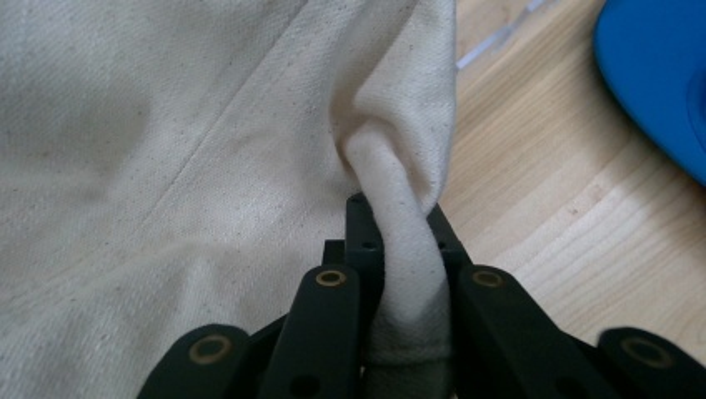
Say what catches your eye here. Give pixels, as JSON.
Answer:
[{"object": "cream cloth bag", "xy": [167, 167]}]

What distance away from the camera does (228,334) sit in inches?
2.45
